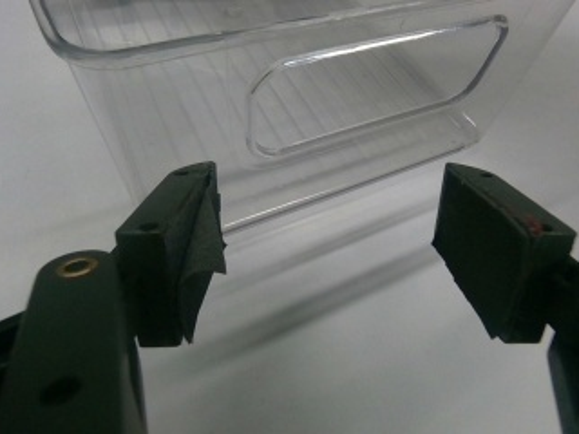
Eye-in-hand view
Distance of the point at (402, 393) from the lens? Use millimetres.
=> Depth: 124 mm.
Tell me how much more distant the point at (292, 100) is than the point at (230, 297). Use millimetres.
=> My estimate is 52 mm.
What's the z-distance of the point at (198, 210) from the camera? Use millimetres.
=> About 89 mm.
Tell me the distance between the camera and the point at (292, 183). Use millimetres.
=> Roughly 162 mm.
The point at (371, 320) — depth? Use millimetres.
=> It's roughly 135 mm from the lens.
